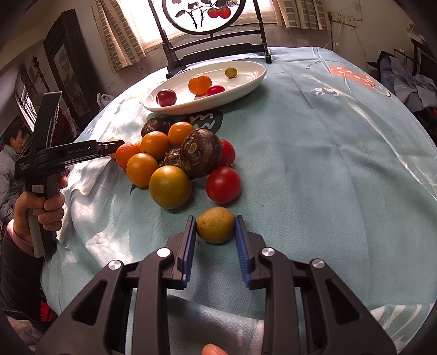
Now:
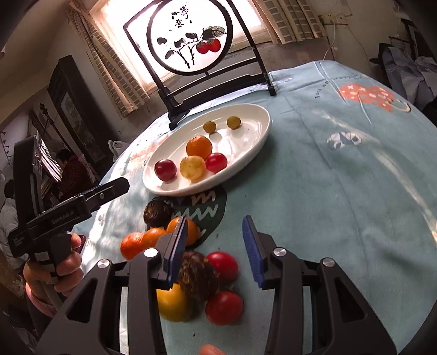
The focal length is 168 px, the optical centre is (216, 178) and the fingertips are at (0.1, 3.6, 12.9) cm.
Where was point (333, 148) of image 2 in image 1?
[315, 95]
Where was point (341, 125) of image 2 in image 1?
[324, 84]
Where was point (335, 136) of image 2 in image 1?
[317, 89]
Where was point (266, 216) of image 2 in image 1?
[259, 126]
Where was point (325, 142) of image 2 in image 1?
[309, 91]
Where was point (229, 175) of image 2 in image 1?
[226, 100]
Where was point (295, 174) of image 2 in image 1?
[283, 107]
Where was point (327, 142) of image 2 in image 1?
[311, 91]
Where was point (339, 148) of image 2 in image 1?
[320, 95]
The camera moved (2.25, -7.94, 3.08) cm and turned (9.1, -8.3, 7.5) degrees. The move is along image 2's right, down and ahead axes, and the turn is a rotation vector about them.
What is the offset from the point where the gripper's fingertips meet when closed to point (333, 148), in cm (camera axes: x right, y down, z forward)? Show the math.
Same point in image 1: (315, 95)
Lens distortion: too large to triangulate
Depth ≈ 16.8 cm
Right of the camera ≈ 14.4 cm
Down from the camera ≈ -3.6 cm
From the fingertips = (right, down, depth) - fingertips = (14.4, -3.6, 16.8) - (0.1, 3.6, 12.9) = (14.3, -7.2, 3.9) cm
If I closed now, would that point be between the fingertips? no
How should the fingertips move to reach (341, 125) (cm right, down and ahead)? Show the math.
Same point in image 1: (324, 84)
Lens distortion: too large to triangulate
Depth ≈ 18.0 cm
Right of the camera ≈ 17.6 cm
Down from the camera ≈ -7.4 cm
From the fingertips = (right, down, depth) - fingertips = (17.6, -7.4, 18.0) - (0.1, 3.6, 12.9) = (17.5, -11.0, 5.1) cm
If I closed now, would that point be between the fingertips? no
